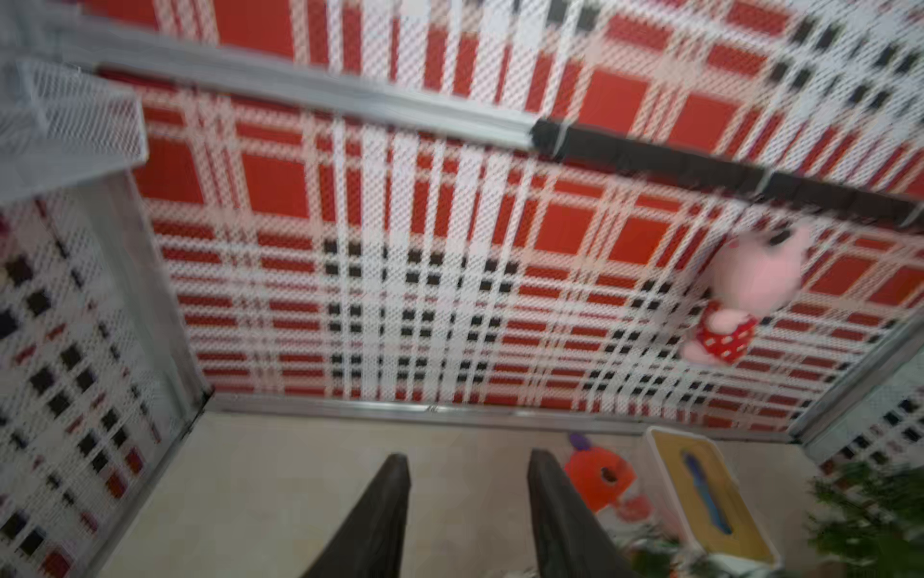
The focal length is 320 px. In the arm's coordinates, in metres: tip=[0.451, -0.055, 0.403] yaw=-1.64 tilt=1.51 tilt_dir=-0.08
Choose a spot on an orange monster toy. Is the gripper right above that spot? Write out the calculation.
Orange monster toy: at (601, 474)
Where the gripper would land: below the picture
Error right in the picture ≈ 0.241 m
Error up in the picture ≈ 0.198 m
Picture right, in the arm's axes = (cos(yaw), sin(yaw)) = (cos(-1.64), sin(-1.64)) = (-0.069, -0.998)
Picture up, in the arm's axes = (-sin(yaw), cos(yaw)) = (0.998, -0.069)
Move = error right × picture right + error up × picture up = 0.241 × (-0.069, -0.998) + 0.198 × (0.998, -0.069) = (0.181, -0.254) m
New position = tip + move = (0.451, -0.055) + (0.181, -0.254) = (0.632, -0.309) m
Length of the move = √(0.181² + (-0.254)²) = 0.312 m
Lined up (within 0.02 m)? 0.312 ≥ 0.02, so no
